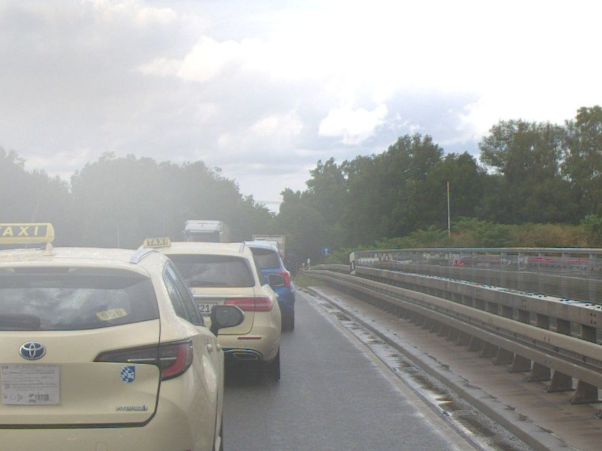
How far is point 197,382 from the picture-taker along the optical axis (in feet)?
31.9

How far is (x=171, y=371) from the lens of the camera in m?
9.60

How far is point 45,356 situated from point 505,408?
305 inches

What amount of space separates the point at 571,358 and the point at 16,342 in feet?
25.6

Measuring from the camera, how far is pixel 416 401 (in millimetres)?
18344

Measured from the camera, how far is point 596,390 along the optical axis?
1656 cm

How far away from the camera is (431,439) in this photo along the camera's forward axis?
49.1ft

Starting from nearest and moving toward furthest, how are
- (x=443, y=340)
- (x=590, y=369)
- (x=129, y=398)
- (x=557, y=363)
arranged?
(x=129, y=398)
(x=590, y=369)
(x=557, y=363)
(x=443, y=340)

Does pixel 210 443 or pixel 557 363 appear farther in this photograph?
pixel 557 363

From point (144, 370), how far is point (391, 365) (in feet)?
45.5

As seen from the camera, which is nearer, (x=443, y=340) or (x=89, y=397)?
(x=89, y=397)

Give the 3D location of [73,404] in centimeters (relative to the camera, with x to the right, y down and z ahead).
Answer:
(-111, 87, 959)

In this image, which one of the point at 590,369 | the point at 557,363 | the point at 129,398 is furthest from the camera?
the point at 557,363

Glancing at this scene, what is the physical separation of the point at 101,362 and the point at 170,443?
1.71 feet

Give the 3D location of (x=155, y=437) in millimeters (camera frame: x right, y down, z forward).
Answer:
(-703, 1023, 9555)

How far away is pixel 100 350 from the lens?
31.4 ft

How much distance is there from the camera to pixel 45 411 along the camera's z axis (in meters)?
9.53

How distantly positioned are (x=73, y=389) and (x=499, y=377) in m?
11.3

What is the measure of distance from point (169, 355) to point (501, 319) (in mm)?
11896

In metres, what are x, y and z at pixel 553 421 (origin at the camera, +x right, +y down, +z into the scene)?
(1.95, 1.51, 15.28)

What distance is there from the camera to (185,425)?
378 inches

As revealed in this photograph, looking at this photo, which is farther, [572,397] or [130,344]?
[572,397]

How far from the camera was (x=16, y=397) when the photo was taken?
9.51 meters
